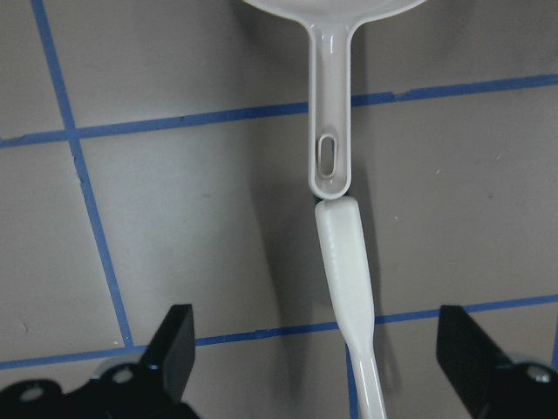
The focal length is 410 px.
- Tell which is farther away: pixel (475, 394) or pixel (154, 187).
= pixel (154, 187)
- Depth of pixel (52, 116) from the viewer in cm? A rough figure will do. Number only.
= 37
- What distance is pixel (380, 398) from the camera at in cm? A rough figure will do. Number only.
= 40
- what depth is pixel (405, 274) at
In cm, please. A rough figure will do. Number only.
= 44
- How far does the camera sit from pixel (451, 107) in cm? A rough figure will do. Number only.
= 39
- What's the depth of pixel (282, 87) in this frame in cm? A rough figure will do. Number only.
= 37
